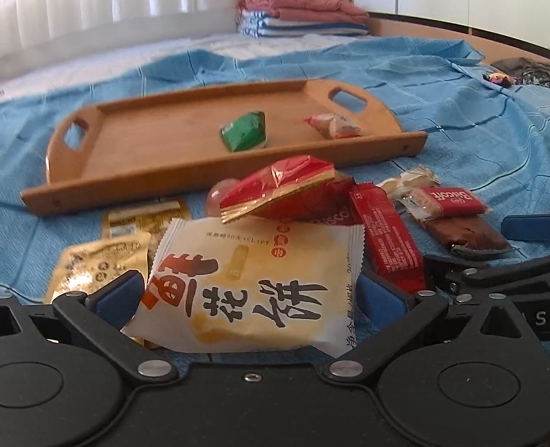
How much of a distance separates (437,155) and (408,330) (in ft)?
0.931

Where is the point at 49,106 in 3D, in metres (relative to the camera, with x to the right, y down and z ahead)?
(-0.404, -0.203, 0.458)

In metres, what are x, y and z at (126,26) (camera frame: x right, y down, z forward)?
(-0.709, -0.943, 1.247)

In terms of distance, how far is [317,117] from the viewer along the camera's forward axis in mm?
315

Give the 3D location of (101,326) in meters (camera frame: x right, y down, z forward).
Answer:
(-0.044, 0.028, 0.073)

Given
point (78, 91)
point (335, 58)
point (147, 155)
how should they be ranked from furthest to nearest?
point (335, 58) → point (78, 91) → point (147, 155)

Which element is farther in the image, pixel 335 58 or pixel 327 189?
pixel 335 58

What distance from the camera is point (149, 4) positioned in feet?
4.001

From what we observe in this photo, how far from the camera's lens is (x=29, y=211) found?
0.216m

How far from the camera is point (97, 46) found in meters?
1.242

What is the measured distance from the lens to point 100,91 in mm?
498

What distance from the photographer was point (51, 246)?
18.9 cm

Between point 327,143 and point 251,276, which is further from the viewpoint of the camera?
point 327,143

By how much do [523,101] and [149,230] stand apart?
0.671m

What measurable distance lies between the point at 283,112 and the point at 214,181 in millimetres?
183

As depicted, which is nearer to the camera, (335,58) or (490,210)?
(490,210)

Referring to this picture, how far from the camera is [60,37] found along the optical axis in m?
1.126

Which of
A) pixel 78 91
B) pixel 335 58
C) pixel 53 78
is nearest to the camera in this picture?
pixel 78 91

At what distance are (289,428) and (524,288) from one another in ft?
0.381

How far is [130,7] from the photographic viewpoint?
119.1 centimetres

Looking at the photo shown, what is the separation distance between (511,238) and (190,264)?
21.7 centimetres

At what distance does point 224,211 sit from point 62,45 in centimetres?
163.4

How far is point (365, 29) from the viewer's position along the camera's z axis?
4.377ft
